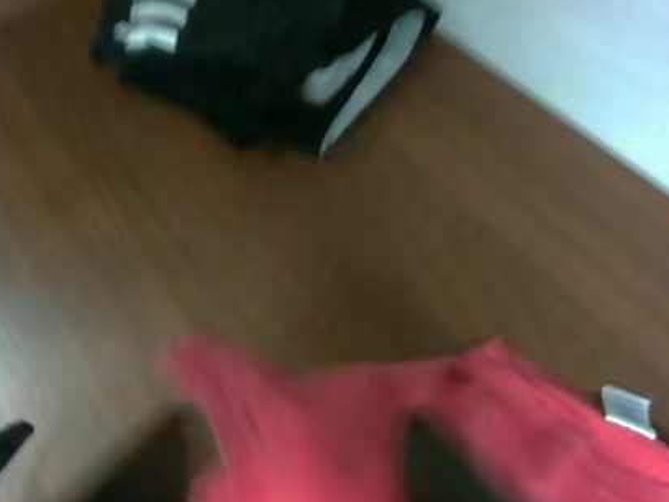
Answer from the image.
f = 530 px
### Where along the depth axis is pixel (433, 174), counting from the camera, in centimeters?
54 cm

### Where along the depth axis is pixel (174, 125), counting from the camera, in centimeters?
58 cm

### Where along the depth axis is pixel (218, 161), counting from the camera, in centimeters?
56 cm

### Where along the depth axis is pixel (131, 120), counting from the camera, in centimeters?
58 cm

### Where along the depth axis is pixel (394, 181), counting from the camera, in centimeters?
54 cm

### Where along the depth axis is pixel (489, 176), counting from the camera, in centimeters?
54 cm

